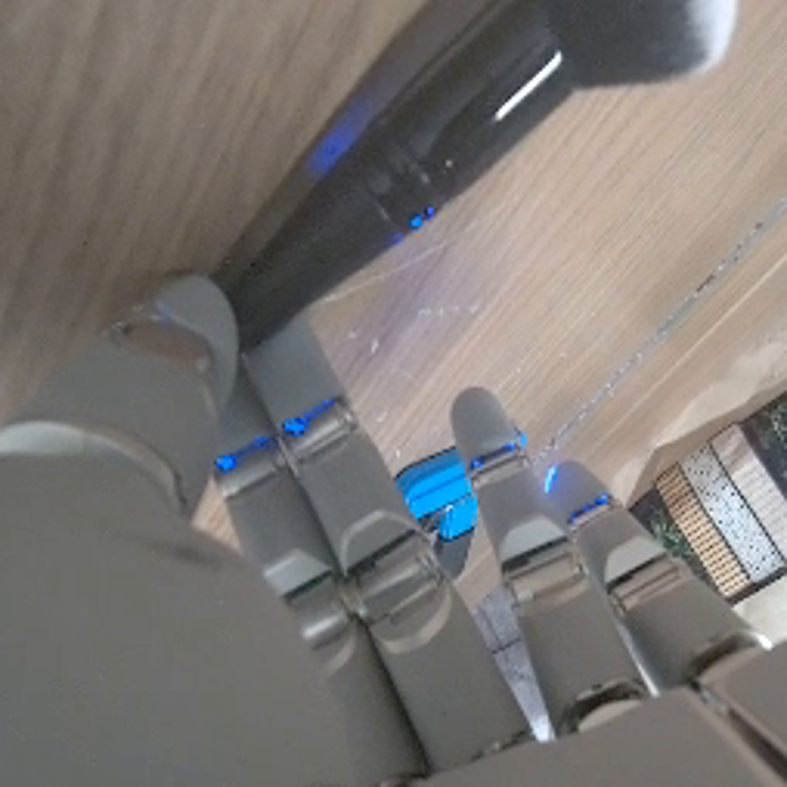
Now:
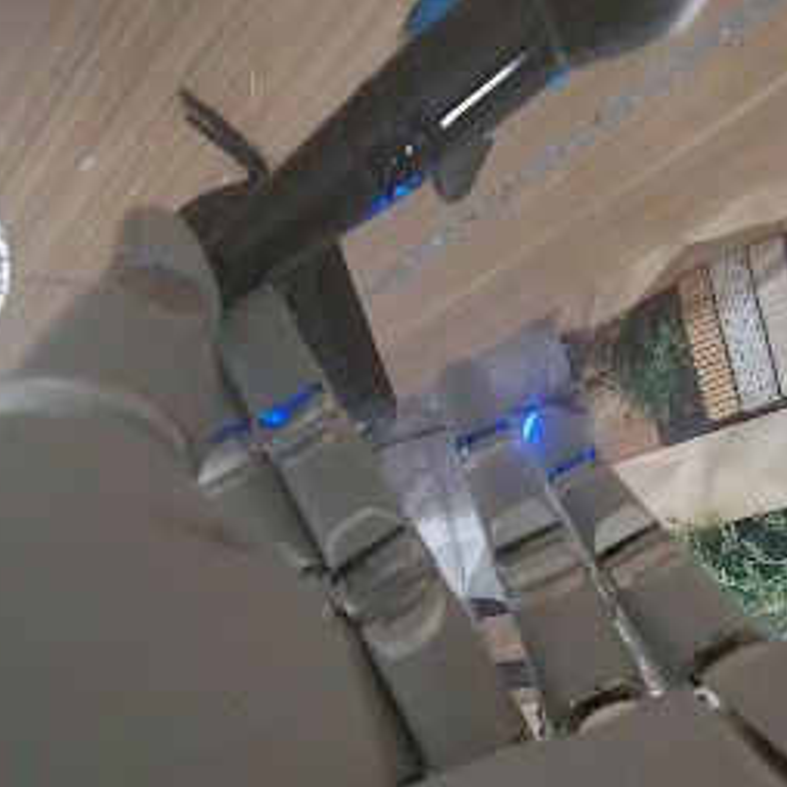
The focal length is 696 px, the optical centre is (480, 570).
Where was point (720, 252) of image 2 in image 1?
[686, 450]
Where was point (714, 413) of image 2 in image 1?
[726, 592]
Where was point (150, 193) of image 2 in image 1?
hidden
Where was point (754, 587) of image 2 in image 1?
out of view
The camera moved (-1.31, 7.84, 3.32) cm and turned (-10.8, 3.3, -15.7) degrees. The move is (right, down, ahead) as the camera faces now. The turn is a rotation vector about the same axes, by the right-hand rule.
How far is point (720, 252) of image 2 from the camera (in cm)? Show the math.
Match in image 1: (686, 450)
Lens distortion: small, but non-square pixels can throw off triangulation
Depth by eye ≈ 57.5 cm
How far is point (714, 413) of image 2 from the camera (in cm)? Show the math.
Match in image 1: (726, 592)
Lens distortion: small, but non-square pixels can throw off triangulation
Depth by eye ≈ 59.5 cm
